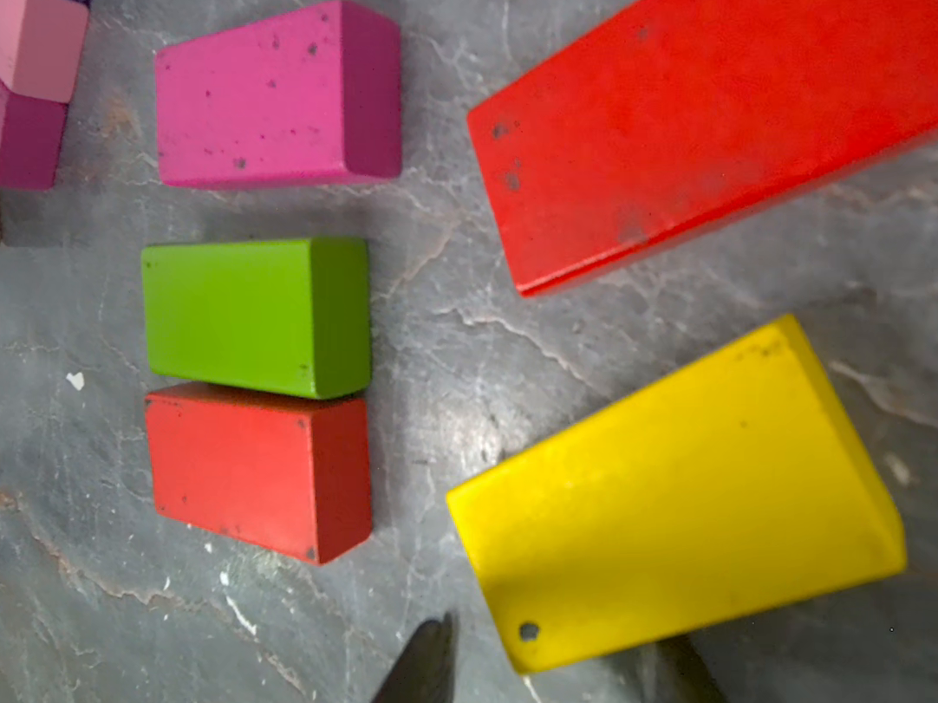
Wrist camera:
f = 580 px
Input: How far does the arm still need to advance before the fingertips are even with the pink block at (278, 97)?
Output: The pink block at (278, 97): 5.3 cm.
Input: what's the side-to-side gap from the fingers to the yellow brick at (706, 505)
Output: 2.0 cm right or so.
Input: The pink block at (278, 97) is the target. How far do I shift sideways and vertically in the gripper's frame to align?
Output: Shift 5.2 cm left and 7.3 cm up.
